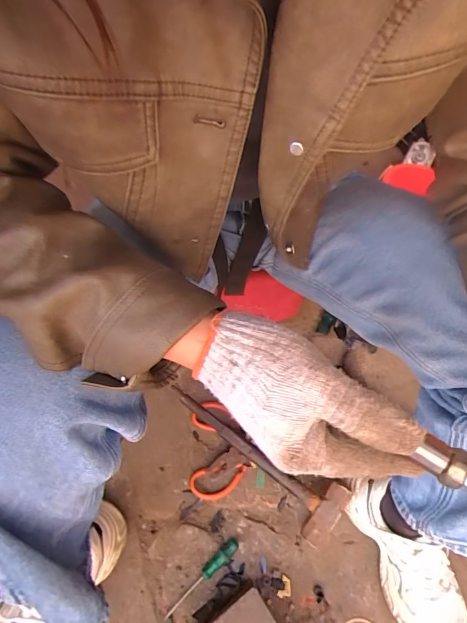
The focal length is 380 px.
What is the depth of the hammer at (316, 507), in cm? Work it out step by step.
Opposite edges: (175, 383), (320, 544)
Real size across the line of sight ≈ 36.6 cm
Size in pixels = √((320 − 175)² + (544 − 383)²) = 217 px
Distance = focal length × real size / size in pixels = 380 × 36.6 / 217 = 64.1 cm
